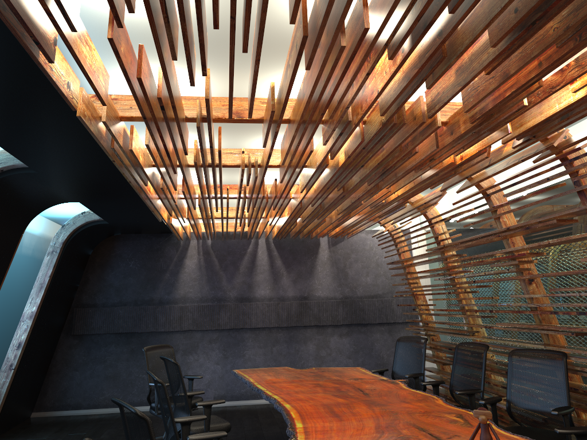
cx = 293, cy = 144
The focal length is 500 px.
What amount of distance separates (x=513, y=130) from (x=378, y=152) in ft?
3.83

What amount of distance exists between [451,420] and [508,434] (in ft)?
1.71

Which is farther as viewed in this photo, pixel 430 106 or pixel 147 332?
pixel 147 332

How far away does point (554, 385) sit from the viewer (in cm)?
447

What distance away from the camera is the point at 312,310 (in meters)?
9.59

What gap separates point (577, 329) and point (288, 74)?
136 inches

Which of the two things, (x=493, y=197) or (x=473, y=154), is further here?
(x=493, y=197)

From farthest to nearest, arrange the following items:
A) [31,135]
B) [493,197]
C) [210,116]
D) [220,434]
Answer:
[493,197] → [31,135] → [220,434] → [210,116]

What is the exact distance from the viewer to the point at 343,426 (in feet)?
12.4

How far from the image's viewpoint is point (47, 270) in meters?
7.71

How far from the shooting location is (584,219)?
5704mm

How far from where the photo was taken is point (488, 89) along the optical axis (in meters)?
3.09

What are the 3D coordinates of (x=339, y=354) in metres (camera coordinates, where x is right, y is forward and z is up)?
(0.87, 9.43, -3.94)

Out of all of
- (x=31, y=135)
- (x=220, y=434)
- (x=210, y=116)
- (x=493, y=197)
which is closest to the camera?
(x=210, y=116)

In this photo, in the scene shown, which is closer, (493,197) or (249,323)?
(493,197)

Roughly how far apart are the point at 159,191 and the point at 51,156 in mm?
1334

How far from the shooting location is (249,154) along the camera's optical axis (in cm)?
492

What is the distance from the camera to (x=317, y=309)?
9602 millimetres

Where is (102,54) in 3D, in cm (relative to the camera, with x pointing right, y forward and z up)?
(-145, 381, 69)

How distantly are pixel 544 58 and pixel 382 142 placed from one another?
1.52 meters

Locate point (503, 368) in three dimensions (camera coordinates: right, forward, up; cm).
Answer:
(248, 592, -264)

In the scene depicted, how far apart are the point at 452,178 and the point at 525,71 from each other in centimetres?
282

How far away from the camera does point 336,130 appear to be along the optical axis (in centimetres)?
388
